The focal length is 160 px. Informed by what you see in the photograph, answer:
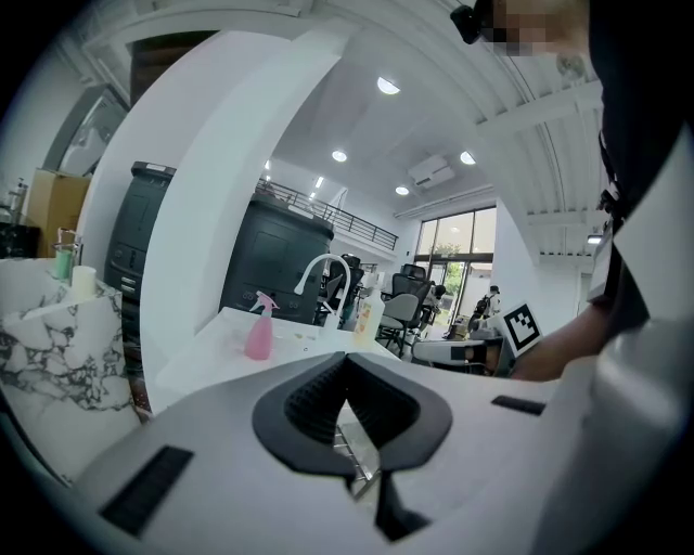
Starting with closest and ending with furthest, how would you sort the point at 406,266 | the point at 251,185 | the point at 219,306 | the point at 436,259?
the point at 251,185
the point at 219,306
the point at 406,266
the point at 436,259

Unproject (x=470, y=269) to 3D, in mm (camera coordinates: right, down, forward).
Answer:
(4217, -249, 4886)

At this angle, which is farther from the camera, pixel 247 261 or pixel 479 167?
pixel 479 167

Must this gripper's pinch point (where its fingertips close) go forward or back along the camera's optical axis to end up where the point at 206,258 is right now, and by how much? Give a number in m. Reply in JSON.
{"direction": "forward", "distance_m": 0.267}

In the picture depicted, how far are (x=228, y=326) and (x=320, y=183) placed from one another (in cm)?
640.7

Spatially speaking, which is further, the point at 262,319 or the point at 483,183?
the point at 483,183

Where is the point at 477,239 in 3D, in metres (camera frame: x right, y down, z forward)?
(4.541, -1.318, 4.780)

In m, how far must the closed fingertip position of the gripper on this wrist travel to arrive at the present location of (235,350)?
0.503

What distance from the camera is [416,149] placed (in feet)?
13.354

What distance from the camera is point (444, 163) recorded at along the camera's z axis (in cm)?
410.8

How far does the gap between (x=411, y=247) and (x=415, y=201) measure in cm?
202.4

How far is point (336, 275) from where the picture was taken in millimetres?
2353

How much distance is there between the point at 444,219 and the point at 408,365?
25.017 ft

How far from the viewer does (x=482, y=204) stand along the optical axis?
451.4 cm

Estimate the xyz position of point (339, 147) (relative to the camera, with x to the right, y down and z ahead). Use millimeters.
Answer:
(-267, -4396, 4738)

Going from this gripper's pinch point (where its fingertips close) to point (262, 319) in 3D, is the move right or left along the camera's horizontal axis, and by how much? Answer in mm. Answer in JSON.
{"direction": "left", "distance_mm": 280}

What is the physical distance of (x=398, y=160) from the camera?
477.4 cm

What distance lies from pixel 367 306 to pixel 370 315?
5.1cm

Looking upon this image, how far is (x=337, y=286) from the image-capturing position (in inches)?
85.31

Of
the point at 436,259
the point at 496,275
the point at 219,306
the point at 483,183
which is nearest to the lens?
the point at 219,306

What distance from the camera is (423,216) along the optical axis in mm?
6556

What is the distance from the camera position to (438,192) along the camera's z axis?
534.6 cm

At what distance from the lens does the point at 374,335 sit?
69.9 cm

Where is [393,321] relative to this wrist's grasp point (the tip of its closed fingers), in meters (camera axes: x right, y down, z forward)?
(0.517, 0.468, 1.716)

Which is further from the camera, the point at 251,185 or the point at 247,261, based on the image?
the point at 247,261

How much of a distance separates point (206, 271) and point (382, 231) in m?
7.056

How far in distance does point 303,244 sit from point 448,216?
23.233ft
